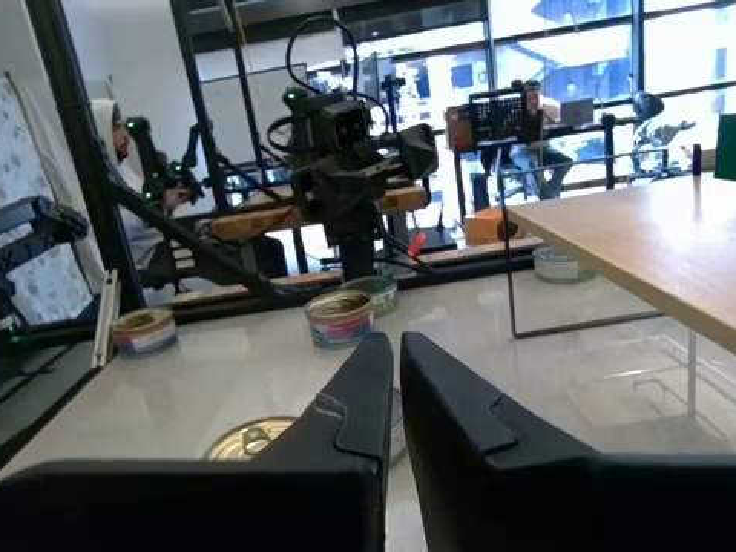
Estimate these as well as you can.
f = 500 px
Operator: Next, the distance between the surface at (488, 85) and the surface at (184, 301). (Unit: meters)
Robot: 2.93
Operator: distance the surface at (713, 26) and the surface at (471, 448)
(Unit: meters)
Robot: 4.03
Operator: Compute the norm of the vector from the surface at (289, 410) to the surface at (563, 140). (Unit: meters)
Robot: 3.09
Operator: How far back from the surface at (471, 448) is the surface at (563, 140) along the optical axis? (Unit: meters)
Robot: 3.04
